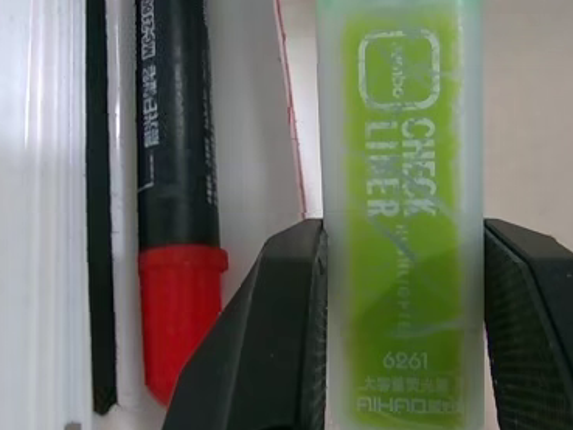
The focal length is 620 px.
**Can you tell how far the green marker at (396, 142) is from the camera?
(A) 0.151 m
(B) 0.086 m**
B

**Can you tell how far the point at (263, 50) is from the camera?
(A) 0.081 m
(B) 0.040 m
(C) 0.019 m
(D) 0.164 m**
D

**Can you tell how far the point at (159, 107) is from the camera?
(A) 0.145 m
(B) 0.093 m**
A

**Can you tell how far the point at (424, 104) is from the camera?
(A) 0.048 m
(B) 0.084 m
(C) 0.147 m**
B

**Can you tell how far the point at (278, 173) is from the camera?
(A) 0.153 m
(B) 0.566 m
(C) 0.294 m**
A

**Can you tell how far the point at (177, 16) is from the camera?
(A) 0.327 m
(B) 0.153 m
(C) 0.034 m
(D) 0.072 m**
B

